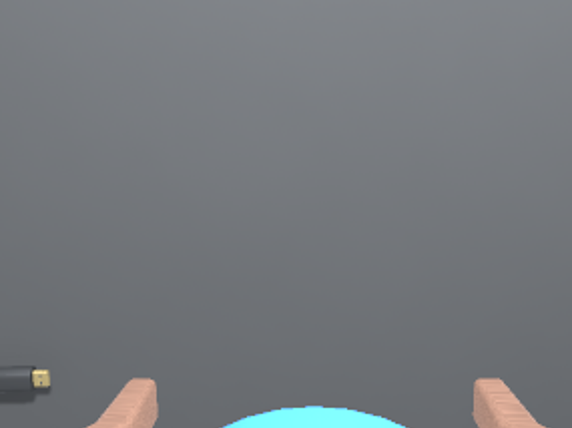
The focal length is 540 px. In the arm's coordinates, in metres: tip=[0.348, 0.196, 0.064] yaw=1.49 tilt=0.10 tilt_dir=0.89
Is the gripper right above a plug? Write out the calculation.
Plug: pixel (1, 378)
Going straight down, the gripper lands at: (297, 295)
Offset right in the image ≈ -0.141 m
Offset up in the image ≈ -0.031 m
Image right, in the arm's axes = (cos(yaw), sin(yaw)) = (cos(1.49), sin(1.49)) = (0.081, 0.997)
Image up, in the arm's axes = (-sin(yaw), cos(yaw)) = (-0.997, 0.081)
Move = offset right × image right + offset up × image up = -0.141 × (0.081, 0.997) + (-0.031) × (-0.997, 0.081) = (0.019, -0.143) m
Goal = tip + move = (0.348, 0.196) + (0.019, -0.143) = (0.367, 0.053) m
Length of the move = √(0.019² + (-0.143)²) = 0.144 m
Lined up (within 0.02 m)? 0.144 ≥ 0.02, so no
